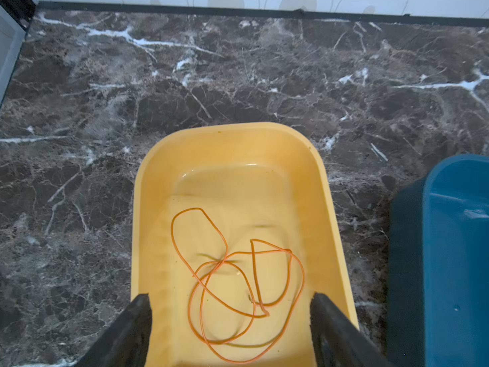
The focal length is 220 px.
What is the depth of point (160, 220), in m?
0.22
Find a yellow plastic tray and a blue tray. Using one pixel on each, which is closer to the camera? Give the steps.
Yellow plastic tray: at (248, 172), depth ≈ 25.2 cm
Blue tray: at (470, 283), depth ≈ 22.4 cm
Compare the depths: 22.4 < 25.2
Closer: blue tray
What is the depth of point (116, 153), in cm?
26.7
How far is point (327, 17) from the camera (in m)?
0.33
